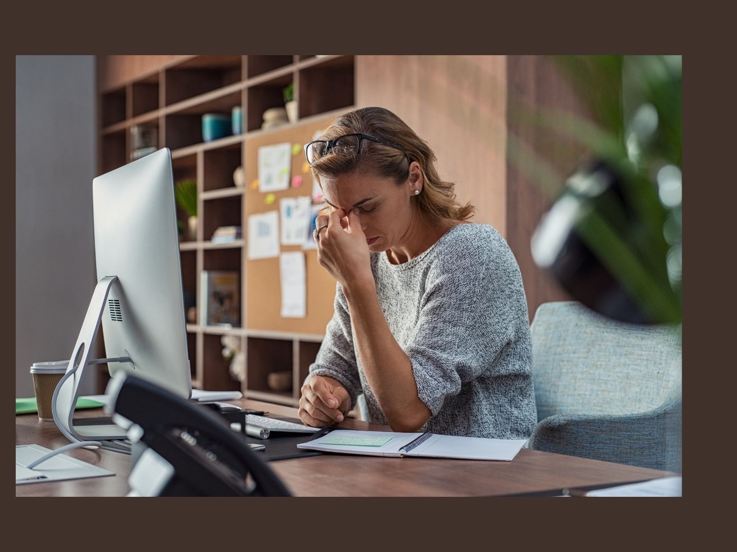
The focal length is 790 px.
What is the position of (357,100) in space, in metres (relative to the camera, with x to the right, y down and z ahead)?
(-0.04, -0.70, 3.15)

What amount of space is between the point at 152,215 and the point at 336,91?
252 centimetres

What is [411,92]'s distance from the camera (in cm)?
289

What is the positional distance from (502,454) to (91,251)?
386cm

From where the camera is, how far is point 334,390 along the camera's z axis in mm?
1483

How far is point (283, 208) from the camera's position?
3525 mm

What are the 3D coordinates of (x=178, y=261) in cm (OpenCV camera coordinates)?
(-26, -2, 106)

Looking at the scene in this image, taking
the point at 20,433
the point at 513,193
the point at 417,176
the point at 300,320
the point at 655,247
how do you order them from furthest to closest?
1. the point at 300,320
2. the point at 513,193
3. the point at 417,176
4. the point at 20,433
5. the point at 655,247

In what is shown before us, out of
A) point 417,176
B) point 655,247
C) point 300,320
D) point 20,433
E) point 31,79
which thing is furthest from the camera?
point 31,79

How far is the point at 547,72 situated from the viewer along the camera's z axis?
239cm

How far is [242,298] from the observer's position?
4.14 meters

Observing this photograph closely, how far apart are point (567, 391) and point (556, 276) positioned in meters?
0.53

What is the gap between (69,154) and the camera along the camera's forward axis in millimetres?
4540

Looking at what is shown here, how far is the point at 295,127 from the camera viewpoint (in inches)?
136

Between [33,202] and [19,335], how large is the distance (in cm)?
76

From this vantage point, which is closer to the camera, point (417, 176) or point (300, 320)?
point (417, 176)

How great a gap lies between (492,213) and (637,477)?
167cm

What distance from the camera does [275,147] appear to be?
11.8 feet

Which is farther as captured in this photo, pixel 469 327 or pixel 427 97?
pixel 427 97

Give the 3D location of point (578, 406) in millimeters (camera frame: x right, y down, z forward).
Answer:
(461, 286, 1735)

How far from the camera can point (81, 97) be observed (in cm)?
468

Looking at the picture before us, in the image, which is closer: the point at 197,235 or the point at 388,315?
the point at 388,315

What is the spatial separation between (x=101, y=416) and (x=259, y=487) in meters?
0.89
